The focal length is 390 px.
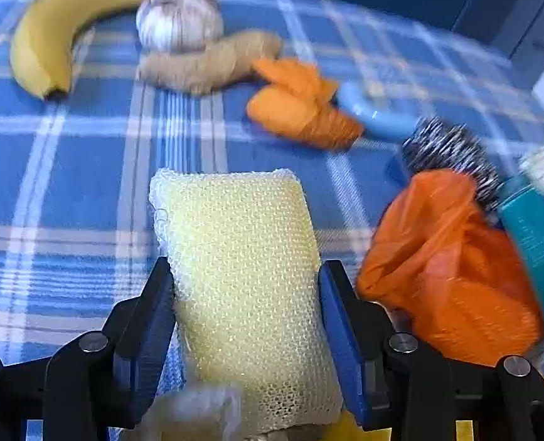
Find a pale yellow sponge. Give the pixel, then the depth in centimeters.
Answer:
(242, 254), 11.6 centimeters

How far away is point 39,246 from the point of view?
5.45 inches

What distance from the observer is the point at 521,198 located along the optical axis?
0.455ft

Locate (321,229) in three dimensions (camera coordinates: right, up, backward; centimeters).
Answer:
(2.3, -0.4, -18.1)

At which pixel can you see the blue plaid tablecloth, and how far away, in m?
(24,178), 0.151 m

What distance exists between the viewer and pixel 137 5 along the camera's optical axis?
23.3 cm

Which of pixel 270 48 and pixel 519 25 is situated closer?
pixel 270 48

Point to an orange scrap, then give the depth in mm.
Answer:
(298, 111), 186 mm

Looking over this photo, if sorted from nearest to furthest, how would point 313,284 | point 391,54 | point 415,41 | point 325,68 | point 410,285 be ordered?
point 313,284 < point 410,285 < point 325,68 < point 391,54 < point 415,41

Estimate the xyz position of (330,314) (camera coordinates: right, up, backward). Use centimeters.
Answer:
(1.6, -2.7, -10.6)

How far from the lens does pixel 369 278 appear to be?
0.166 metres

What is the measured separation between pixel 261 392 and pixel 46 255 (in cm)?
10.0

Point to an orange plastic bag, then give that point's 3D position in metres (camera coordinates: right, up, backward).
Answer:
(449,290), at (0.071, -0.030, -0.142)

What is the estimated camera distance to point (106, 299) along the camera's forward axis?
0.449 feet

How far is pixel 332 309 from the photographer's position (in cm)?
10.4

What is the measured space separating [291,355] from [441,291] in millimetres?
70

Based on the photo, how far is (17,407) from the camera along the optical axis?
6.4 cm

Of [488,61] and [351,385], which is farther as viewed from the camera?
[488,61]

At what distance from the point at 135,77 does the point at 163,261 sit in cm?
13.8

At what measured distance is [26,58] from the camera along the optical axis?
15.7 cm

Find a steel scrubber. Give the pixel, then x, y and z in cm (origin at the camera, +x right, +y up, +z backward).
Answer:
[449,146], at (9.2, 3.6, -18.3)

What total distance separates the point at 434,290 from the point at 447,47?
30.5 centimetres
